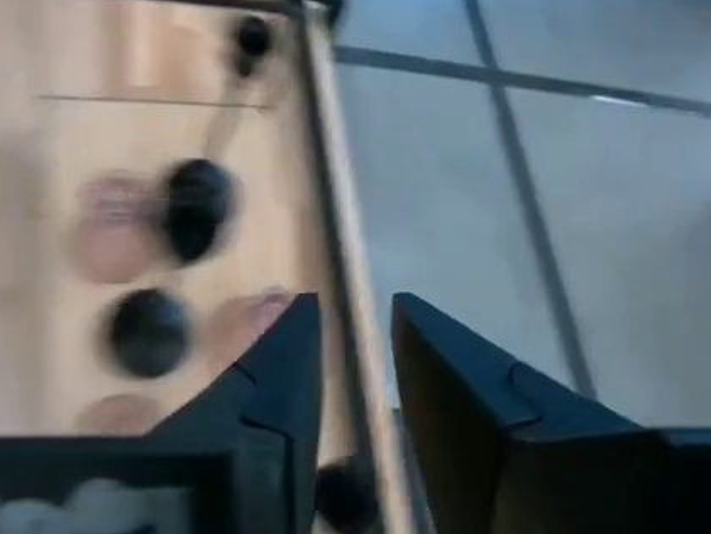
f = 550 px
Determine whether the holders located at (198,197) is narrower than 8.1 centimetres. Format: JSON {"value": true}
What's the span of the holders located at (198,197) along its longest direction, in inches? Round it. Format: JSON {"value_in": 4}
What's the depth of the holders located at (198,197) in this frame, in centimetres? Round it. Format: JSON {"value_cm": 45}
